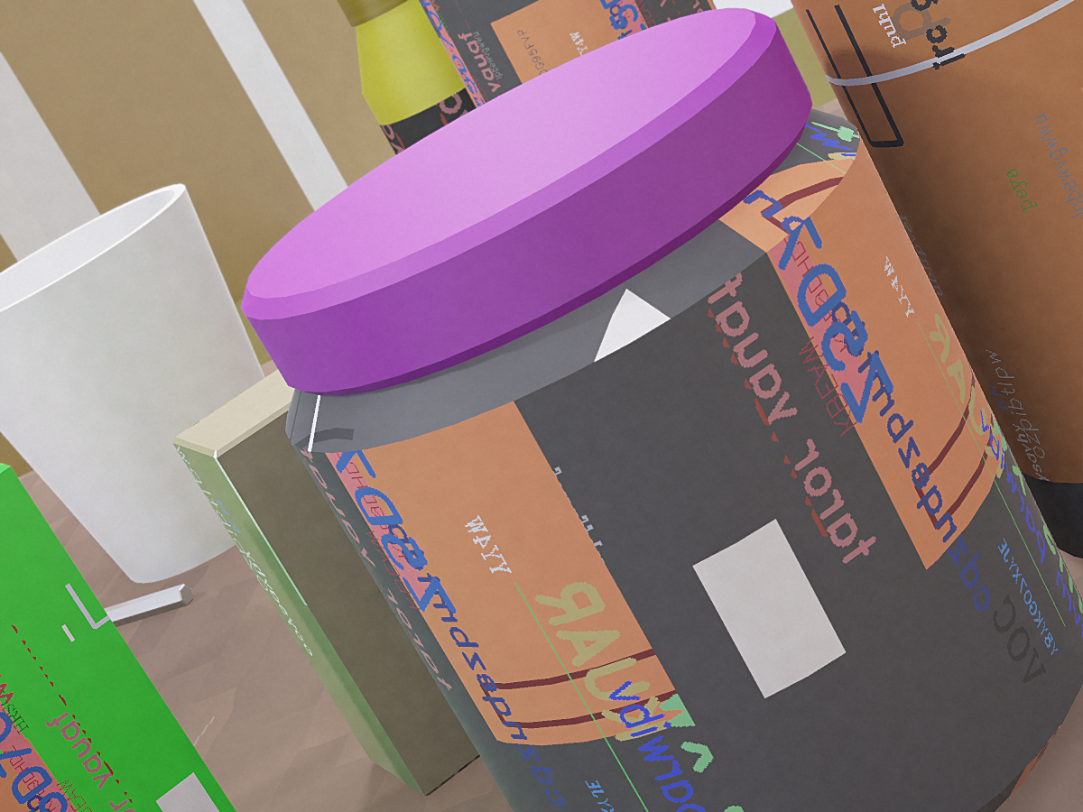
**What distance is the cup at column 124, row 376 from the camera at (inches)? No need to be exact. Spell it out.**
twenty-one inches

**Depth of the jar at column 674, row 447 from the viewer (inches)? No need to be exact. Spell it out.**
ten inches

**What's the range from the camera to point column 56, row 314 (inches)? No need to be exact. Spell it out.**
twenty inches

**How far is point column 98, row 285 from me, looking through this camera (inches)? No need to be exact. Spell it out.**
twenty inches

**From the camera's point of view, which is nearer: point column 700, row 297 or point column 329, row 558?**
point column 700, row 297

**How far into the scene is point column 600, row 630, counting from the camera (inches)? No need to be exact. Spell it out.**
ten inches

